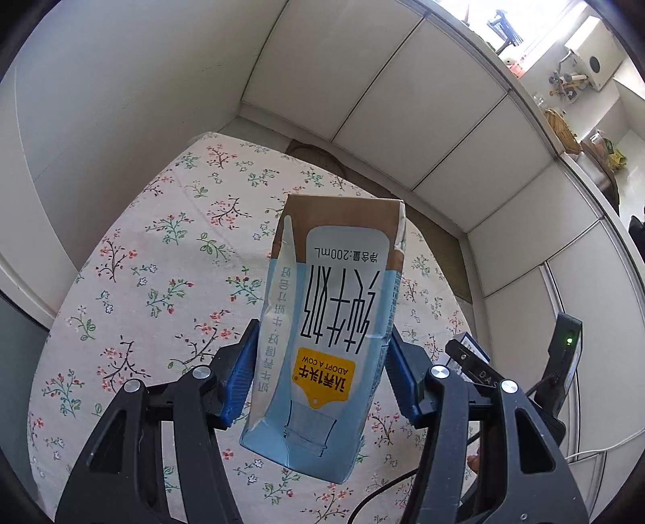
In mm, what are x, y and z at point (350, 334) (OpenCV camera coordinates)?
(10, 25, 86)

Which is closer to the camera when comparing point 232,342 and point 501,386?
point 501,386

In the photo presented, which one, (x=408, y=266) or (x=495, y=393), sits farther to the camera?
(x=408, y=266)

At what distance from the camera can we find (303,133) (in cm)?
88.8

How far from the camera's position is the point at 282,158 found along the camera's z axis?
0.38 metres

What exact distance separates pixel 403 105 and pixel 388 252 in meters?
0.87

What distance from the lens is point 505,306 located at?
30.10 inches

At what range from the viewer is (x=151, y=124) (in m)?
0.35

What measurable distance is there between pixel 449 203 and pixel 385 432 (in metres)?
1.03

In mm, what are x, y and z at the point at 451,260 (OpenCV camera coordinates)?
(599, -17, 1048)

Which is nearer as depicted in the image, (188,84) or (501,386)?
(501,386)

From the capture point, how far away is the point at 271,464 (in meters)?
0.17

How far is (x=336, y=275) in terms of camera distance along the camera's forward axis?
92 mm

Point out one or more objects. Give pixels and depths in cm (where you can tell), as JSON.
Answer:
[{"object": "white cable", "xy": [605, 447]}, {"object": "round floral table", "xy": [162, 262], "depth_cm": 22.0}]

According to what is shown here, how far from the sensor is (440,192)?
97.2 cm

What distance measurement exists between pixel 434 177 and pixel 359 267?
1.01m

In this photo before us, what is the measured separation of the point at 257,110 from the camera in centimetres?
82.4

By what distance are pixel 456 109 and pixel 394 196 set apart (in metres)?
0.49
